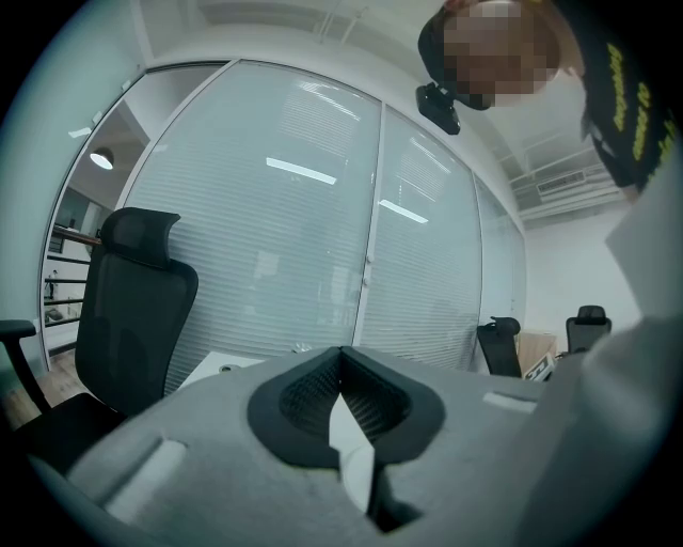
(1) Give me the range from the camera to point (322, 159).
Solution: 64.2 cm
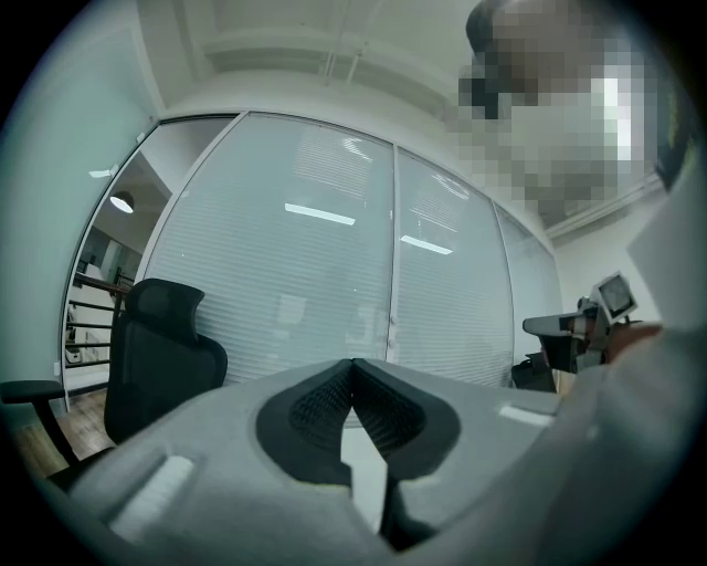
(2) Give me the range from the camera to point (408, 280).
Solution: 75.4 cm
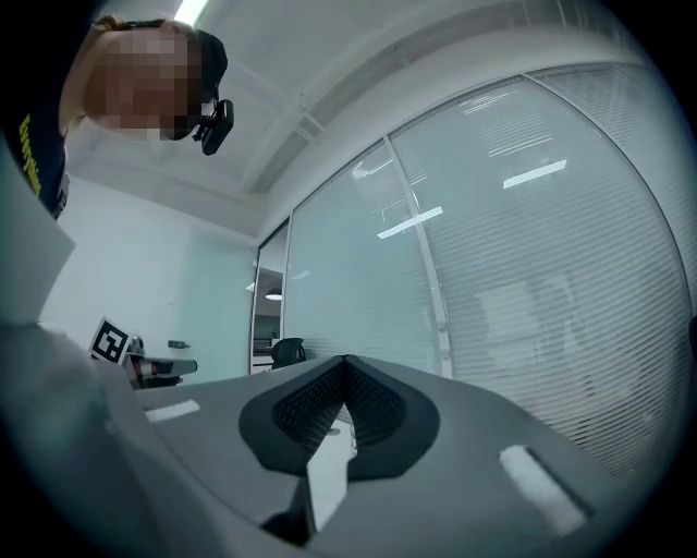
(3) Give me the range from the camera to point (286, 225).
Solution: 174.3 cm
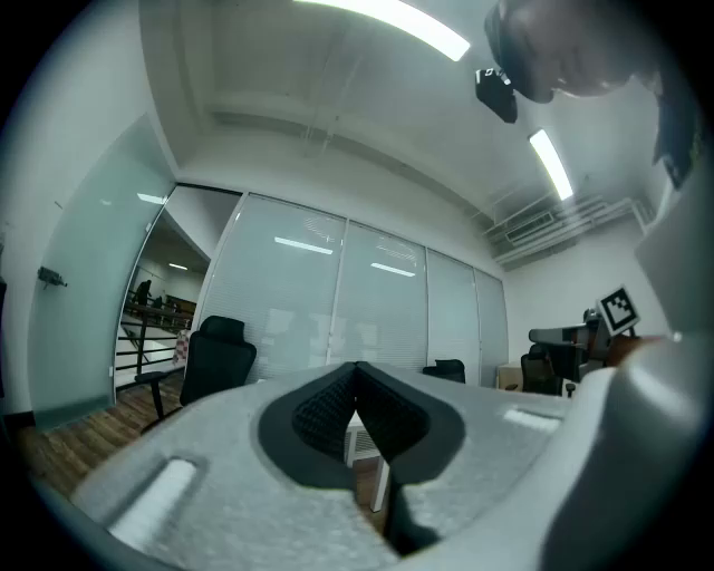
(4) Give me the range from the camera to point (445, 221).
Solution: 253.5 cm
